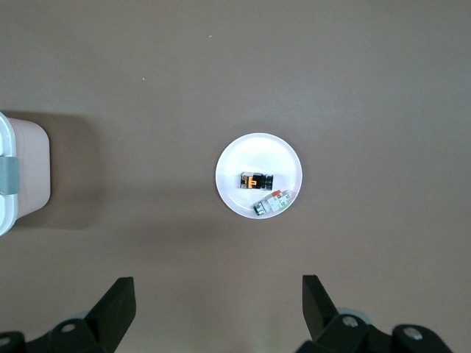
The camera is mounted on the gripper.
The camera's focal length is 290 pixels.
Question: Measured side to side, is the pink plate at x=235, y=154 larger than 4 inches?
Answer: yes

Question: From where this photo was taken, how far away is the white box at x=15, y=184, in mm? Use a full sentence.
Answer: In this image, the depth of the white box at x=15, y=184 is roughly 490 millimetres.

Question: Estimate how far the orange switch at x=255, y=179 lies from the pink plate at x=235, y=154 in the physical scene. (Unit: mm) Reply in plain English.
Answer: Straight-line distance, the pink plate at x=235, y=154 to the orange switch at x=255, y=179: 73 millimetres.

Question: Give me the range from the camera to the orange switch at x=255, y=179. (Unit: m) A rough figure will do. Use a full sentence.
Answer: Relative to the camera, the orange switch at x=255, y=179 sits at a depth of 0.59 metres.

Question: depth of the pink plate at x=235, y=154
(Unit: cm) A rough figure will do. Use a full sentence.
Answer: Looking through the camera, the pink plate at x=235, y=154 is about 62 centimetres away.

